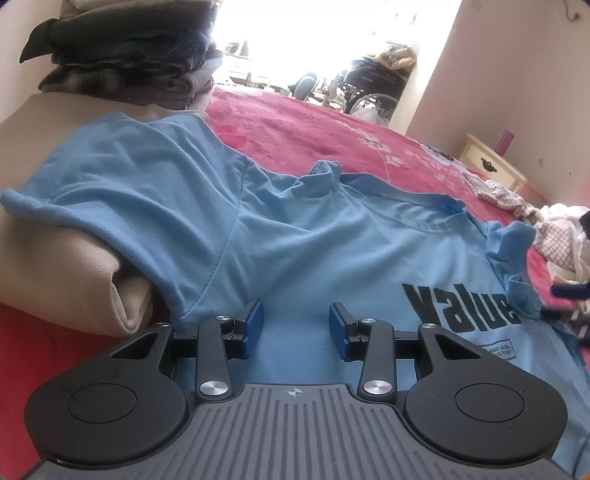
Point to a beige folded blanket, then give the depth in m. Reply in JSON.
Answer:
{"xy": [63, 259], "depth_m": 0.076}

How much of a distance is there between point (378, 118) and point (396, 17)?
1.083 m

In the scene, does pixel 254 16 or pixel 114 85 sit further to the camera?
pixel 254 16

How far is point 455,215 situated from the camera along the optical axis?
1.093 ft

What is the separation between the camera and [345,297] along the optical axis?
0.176 meters

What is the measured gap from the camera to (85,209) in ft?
0.304

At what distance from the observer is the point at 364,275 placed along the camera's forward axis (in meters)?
0.196

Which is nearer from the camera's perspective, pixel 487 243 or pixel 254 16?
pixel 487 243

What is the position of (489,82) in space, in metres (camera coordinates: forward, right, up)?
(1.175, 1.182, 0.991)

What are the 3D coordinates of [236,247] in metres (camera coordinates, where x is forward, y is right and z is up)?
(0.171, -0.039, -0.003)

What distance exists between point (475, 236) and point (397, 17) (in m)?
2.326

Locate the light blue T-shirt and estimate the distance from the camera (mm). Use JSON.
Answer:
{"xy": [295, 236], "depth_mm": 203}

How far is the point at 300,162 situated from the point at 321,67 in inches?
84.11

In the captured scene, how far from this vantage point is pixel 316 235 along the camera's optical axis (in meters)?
0.211

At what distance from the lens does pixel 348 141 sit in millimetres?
447

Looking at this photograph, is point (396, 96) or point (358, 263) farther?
point (396, 96)

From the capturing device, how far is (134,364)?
0.062 metres

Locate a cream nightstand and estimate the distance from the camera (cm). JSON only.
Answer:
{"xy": [490, 163], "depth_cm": 113.6}

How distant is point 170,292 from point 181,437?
0.082 metres

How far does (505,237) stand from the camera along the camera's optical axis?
0.266 metres

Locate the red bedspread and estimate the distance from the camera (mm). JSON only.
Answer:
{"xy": [313, 129], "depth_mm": 434}
